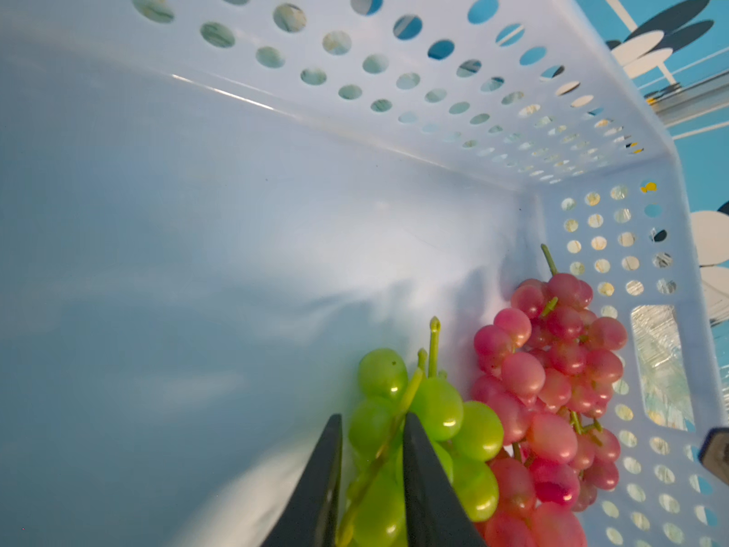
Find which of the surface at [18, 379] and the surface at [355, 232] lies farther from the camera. surface at [355, 232]
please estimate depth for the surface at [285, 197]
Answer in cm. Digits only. 10.9
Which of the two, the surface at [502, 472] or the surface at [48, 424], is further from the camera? surface at [502, 472]
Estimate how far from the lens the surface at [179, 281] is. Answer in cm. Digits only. 8.9
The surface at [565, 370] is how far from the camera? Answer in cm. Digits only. 18.0
